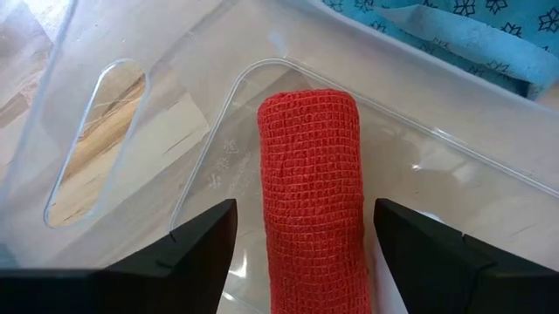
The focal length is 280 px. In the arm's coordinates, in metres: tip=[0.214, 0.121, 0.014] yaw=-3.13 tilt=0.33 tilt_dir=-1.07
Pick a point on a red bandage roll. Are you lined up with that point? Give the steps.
Red bandage roll: pixel (312, 188)
Where the gripper would land: (308, 208)
Offset right in the image ≈ 0.003 m
Offset up in the image ≈ 0.011 m
Image right, in the arm's axes = (cos(yaw), sin(yaw)) = (cos(-3.13), sin(-3.13)) = (-1.000, -0.012)
Image up, in the arm's axes = (-sin(yaw), cos(yaw)) = (0.012, -1.000)
Move = offset right × image right + offset up × image up = 0.003 × (-1.000, -0.012) + 0.011 × (0.012, -1.000) = (-0.003, -0.011) m
Goal = tip + move = (0.214, 0.121) + (-0.003, -0.011) = (0.211, 0.110) m
Distance to move = √((-0.003)² + (-0.011)²) = 0.011 m
Lined up (within 0.02 m)? 0.011 < 0.02, so yes
